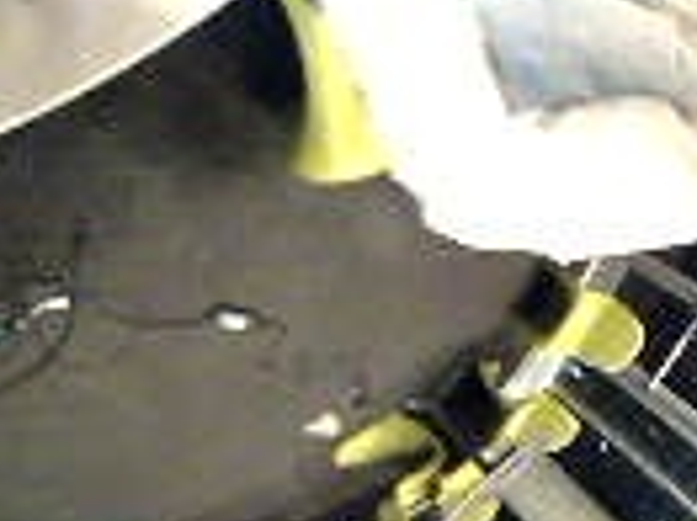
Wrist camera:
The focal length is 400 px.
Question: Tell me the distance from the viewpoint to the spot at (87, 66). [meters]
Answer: Approximately 0.191 m.

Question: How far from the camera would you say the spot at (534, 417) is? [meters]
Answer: That's 2.695 m.

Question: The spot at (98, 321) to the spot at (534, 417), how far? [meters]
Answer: Around 2.784 m, point to point.

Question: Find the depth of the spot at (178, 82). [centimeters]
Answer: The camera is 84.4 cm from the spot at (178, 82).

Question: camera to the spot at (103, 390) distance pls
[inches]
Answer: Roughly 49.4 in.

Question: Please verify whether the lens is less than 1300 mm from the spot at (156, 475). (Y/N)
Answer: N

